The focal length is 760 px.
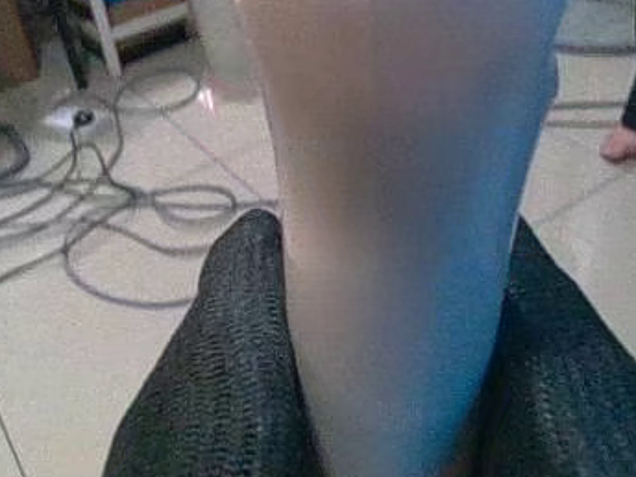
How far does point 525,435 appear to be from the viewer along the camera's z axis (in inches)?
2.48

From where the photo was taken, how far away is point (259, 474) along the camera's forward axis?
0.188 ft

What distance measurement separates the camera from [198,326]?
0.224ft

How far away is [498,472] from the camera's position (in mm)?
67

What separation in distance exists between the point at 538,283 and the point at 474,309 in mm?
14

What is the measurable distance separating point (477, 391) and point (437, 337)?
1.1 cm

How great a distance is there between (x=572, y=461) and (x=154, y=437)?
1.26 inches

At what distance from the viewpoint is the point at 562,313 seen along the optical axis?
70 millimetres

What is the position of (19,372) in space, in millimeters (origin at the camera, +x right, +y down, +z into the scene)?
(-399, 180, 1017)

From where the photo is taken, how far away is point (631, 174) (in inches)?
49.56

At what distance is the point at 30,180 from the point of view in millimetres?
1368

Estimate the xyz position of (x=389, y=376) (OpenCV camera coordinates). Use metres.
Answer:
(0.006, 0.012, 0.064)

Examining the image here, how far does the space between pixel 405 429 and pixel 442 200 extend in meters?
0.023

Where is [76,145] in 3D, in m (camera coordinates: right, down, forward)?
(-0.463, -0.178, 1.441)

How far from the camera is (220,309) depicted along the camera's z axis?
0.225ft

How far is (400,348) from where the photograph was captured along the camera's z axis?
0.063 meters
